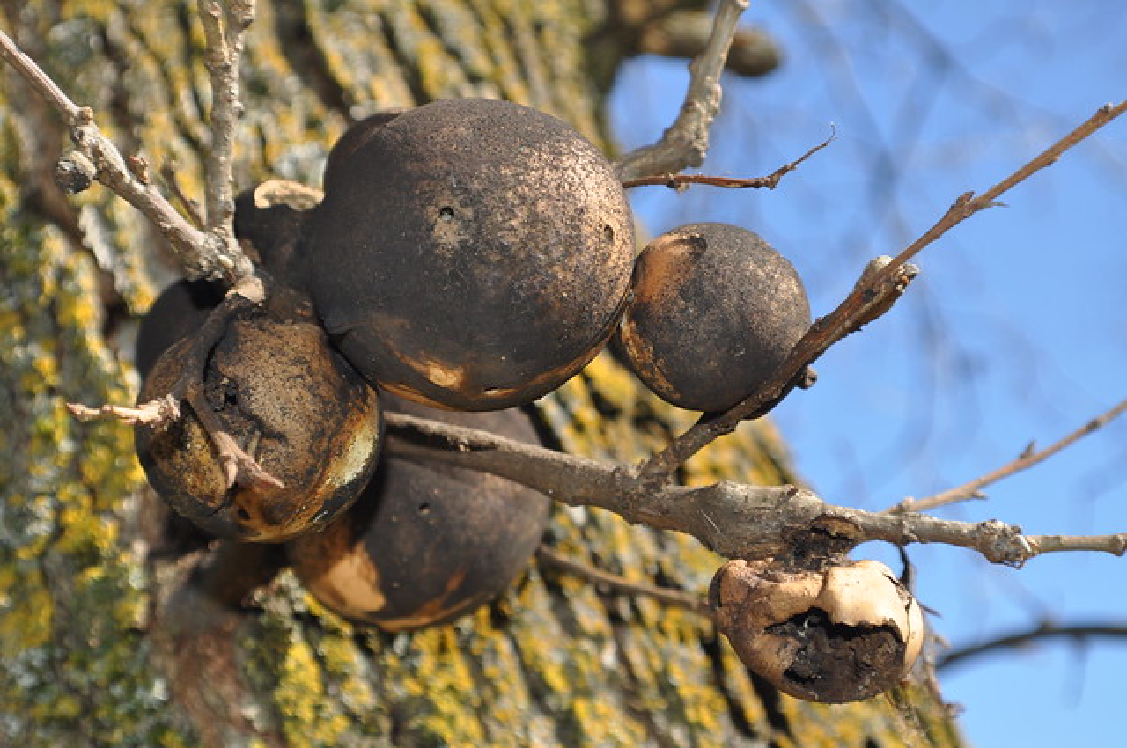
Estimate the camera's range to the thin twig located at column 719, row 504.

21.6 centimeters

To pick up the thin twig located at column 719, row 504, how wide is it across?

0.8 centimeters

